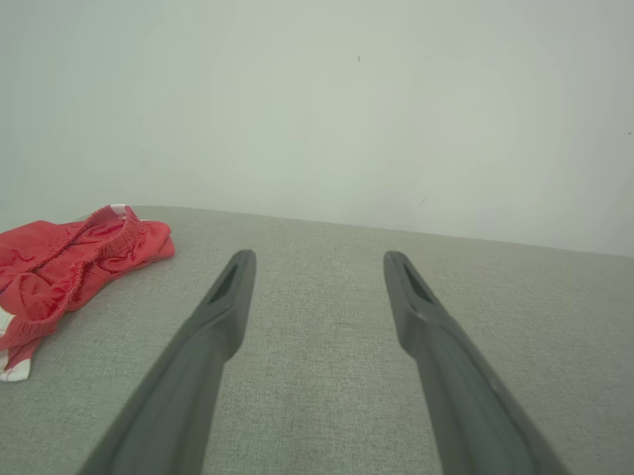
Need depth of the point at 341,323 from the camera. 0.281 m
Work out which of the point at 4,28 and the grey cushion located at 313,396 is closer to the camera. The grey cushion located at 313,396
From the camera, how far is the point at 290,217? 0.685 m
